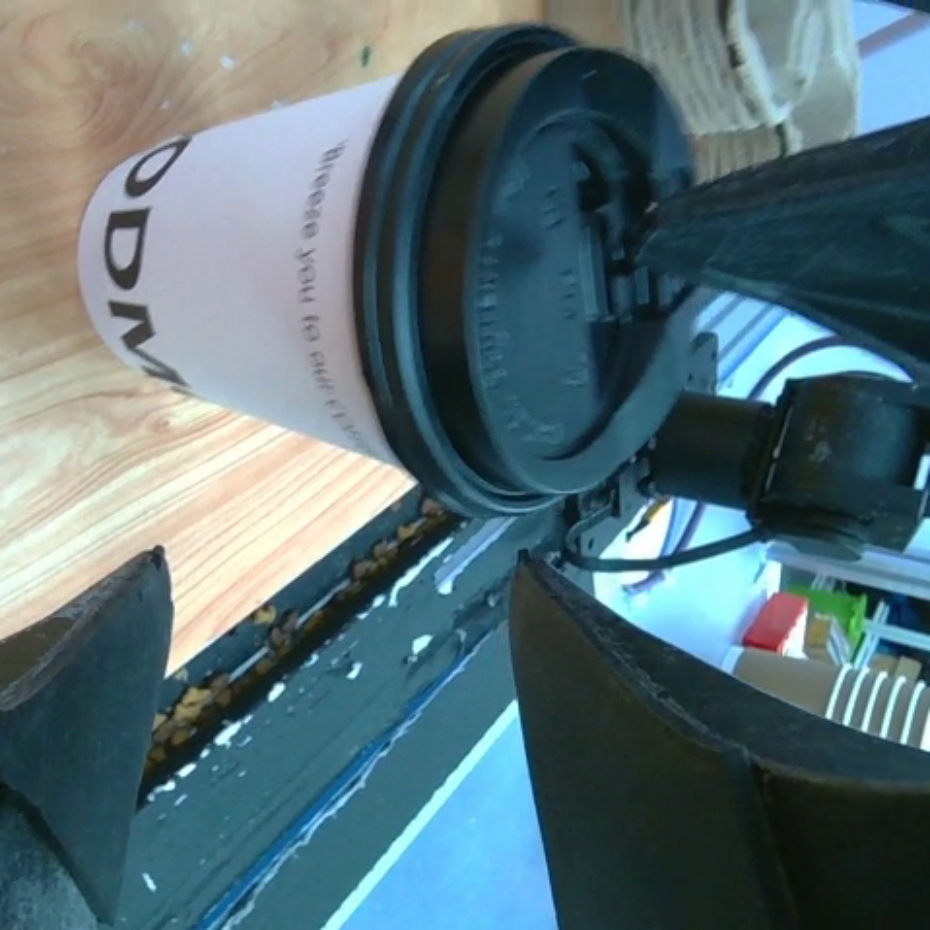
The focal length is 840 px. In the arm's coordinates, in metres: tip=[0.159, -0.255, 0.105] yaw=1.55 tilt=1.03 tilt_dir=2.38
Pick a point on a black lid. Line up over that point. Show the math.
Black lid: pixel (523, 340)
Where the gripper would land: (52, 486)
Offset right in the picture ≈ 0.019 m
Offset up in the picture ≈ 0.041 m
Picture right, in the arm's axes = (cos(yaw), sin(yaw)) = (cos(1.55), sin(1.55)) = (0.021, 1.000)
Picture up, in the arm's axes = (-sin(yaw), cos(yaw)) = (-1.000, 0.021)
Move = offset right * picture right + offset up * picture up = 0.019 * (0.021, 1.000) + 0.041 * (-1.000, 0.021) = (-0.041, 0.020) m
Goal = tip + move = (0.159, -0.255) + (-0.041, 0.020) = (0.118, -0.235) m
Length of the move = sqrt((-0.041)^2 + 0.020^2) = 0.046 m
Lined up to begin with (within 0.02 m)? 0.046 >= 0.02, so no
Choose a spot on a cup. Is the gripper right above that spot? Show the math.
Cup: pixel (358, 272)
Where the gripper would land: (52, 486)
Offset right in the picture ≈ -0.005 m, after correcting for the viewing angle (in raw pixels, the point is right of the landing spot)
Offset up in the picture ≈ 0.052 m
Picture right, in the arm's axes = (cos(yaw), sin(yaw)) = (cos(1.55), sin(1.55)) = (0.021, 1.000)
Picture up, in the arm's axes = (-sin(yaw), cos(yaw)) = (-1.000, 0.021)
Move = offset right * picture right + offset up * picture up = -0.005 * (0.021, 1.000) + 0.052 * (-1.000, 0.021) = (-0.052, -0.004) m
Goal = tip + move = (0.159, -0.255) + (-0.052, -0.004) = (0.107, -0.259) m
Length of the move = sqrt((-0.052)^2 + (-0.004)^2) = 0.052 m
Lined up (within 0.02 m)? 0.052 >= 0.02, so no
